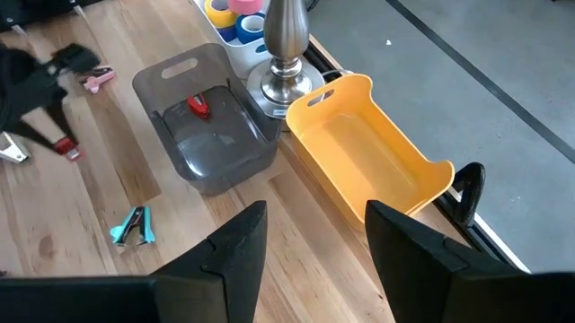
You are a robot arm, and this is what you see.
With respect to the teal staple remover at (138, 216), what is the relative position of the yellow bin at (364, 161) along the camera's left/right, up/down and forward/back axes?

right by 12.3 inches, up by 2.9 inches and forward by 2.2 inches

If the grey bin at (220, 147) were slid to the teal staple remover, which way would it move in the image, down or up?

down

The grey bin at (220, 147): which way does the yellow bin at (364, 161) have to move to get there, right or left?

left

